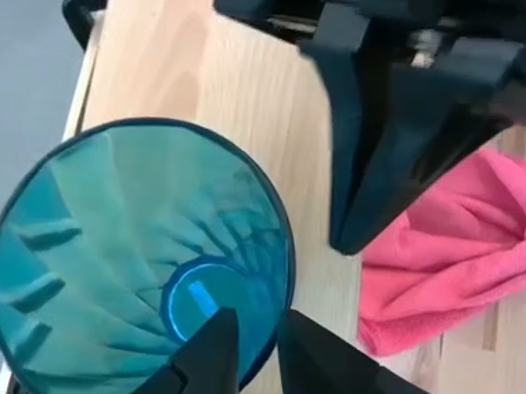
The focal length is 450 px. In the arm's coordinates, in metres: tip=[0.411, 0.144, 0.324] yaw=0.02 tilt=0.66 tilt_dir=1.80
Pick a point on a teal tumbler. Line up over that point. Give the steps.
Teal tumbler: at (144, 238)
Going straight down, the gripper lands at: (285, 371)
Error right in the image ≈ -0.036 m
Error up in the image ≈ 0.032 m
Image right, in the arm's axes = (cos(yaw), sin(yaw)) = (cos(0.02), sin(0.02)) = (1.000, 0.020)
Image up, in the arm's axes = (-sin(yaw), cos(yaw)) = (-0.020, 1.000)
Move = error right × image right + error up × image up = -0.036 × (1.000, 0.020) + 0.032 × (-0.020, 1.000) = (-0.037, 0.031) m
Target = tip + move = (0.411, 0.144) + (-0.037, 0.031) = (0.374, 0.175) m
Length of the move = √((-0.037)² + 0.031²) = 0.048 m
Lined up already (within 0.02 m)? 0.048 ≥ 0.02, so no
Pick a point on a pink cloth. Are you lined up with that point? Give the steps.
Pink cloth: at (482, 237)
Going straight down, the gripper lands at: (285, 371)
Error right in the image ≈ 0.177 m
Error up in the image ≈ 0.110 m
Image right, in the arm's axes = (cos(yaw), sin(yaw)) = (cos(0.02), sin(0.02)) = (1.000, 0.020)
Image up, in the arm's axes = (-sin(yaw), cos(yaw)) = (-0.020, 1.000)
Move = error right × image right + error up × image up = 0.177 × (1.000, 0.020) + 0.110 × (-0.020, 1.000) = (0.175, 0.114) m
Target = tip + move = (0.411, 0.144) + (0.175, 0.114) = (0.586, 0.258) m
Length of the move = √(0.175² + 0.114²) = 0.209 m
Lined up (within 0.02 m)? 0.209 ≥ 0.02, so no
